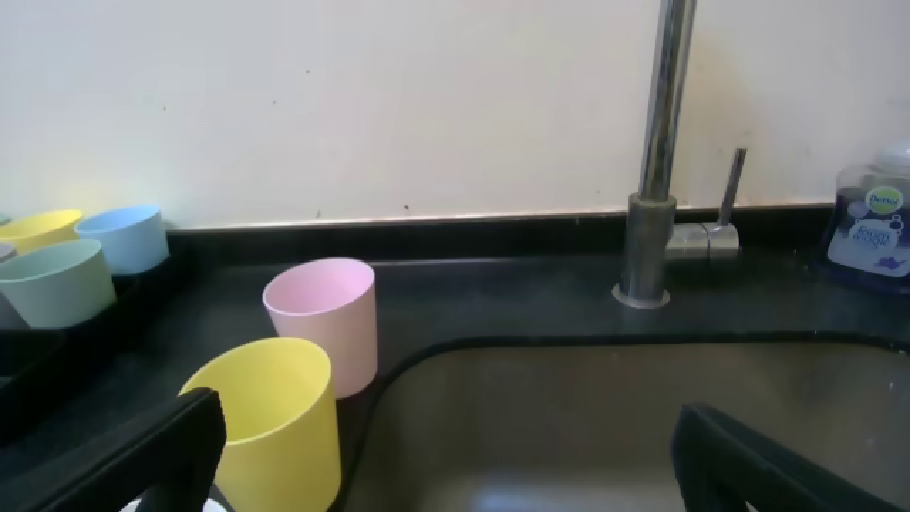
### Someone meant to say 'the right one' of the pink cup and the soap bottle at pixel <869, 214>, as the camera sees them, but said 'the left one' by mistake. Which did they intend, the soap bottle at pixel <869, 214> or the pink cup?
the soap bottle

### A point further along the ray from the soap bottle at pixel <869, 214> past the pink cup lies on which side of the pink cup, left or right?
left

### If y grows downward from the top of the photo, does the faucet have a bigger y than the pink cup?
no

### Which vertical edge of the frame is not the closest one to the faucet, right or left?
left

